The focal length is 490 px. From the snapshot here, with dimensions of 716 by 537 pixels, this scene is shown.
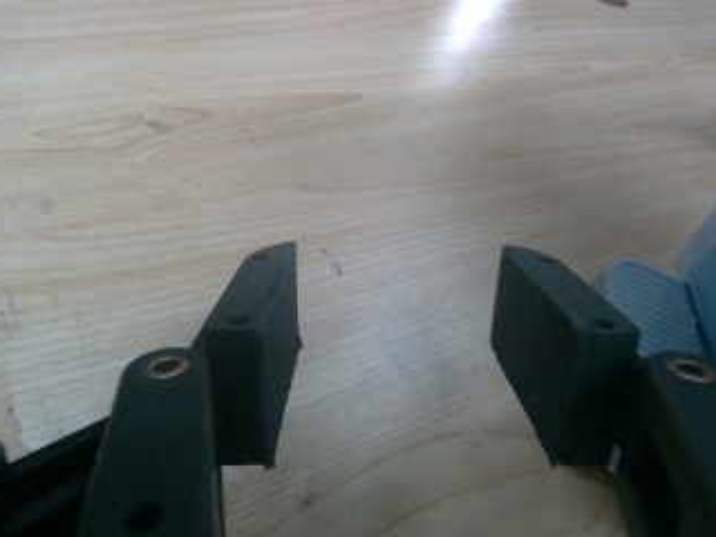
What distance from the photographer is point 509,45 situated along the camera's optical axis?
30.7cm

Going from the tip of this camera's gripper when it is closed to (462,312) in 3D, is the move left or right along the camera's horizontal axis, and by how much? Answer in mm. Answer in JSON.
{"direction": "right", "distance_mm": 26}

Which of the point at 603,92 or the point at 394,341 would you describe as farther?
the point at 603,92

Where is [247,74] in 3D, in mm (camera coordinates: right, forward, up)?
(-51, 222, 89)

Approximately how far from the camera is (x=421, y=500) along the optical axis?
0.119 m

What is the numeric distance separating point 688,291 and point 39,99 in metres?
0.231

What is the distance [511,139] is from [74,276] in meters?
0.195

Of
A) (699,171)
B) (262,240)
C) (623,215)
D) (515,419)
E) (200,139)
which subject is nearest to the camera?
(515,419)

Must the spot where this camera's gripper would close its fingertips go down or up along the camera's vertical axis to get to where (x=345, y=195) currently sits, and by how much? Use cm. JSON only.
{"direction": "up", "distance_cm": 3.5}

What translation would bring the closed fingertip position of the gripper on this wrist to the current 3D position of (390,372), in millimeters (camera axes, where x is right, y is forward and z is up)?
(1, 27, -23)

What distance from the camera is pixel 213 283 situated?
5.76 inches

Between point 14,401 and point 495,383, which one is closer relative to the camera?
point 14,401

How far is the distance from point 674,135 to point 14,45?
33.5 cm

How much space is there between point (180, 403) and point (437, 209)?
14.6 cm

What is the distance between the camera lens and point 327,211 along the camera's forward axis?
0.177 metres

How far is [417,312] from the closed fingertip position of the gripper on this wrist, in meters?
0.045

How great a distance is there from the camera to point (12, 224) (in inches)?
5.66

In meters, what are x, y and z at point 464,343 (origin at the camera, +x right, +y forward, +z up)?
(0.033, 0.153, -0.024)

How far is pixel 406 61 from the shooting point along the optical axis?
10.38 inches

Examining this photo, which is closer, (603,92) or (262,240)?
(262,240)

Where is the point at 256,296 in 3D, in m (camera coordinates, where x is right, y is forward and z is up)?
(-0.017, 0.083, -0.005)

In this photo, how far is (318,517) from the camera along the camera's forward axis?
0.112 m

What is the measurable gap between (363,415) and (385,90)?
0.549 ft

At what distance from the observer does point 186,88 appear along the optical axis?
0.205m

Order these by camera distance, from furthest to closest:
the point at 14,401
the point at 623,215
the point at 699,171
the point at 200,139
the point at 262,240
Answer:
the point at 699,171
the point at 623,215
the point at 200,139
the point at 262,240
the point at 14,401

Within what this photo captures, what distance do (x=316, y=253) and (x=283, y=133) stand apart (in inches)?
2.57

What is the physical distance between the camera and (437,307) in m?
0.160
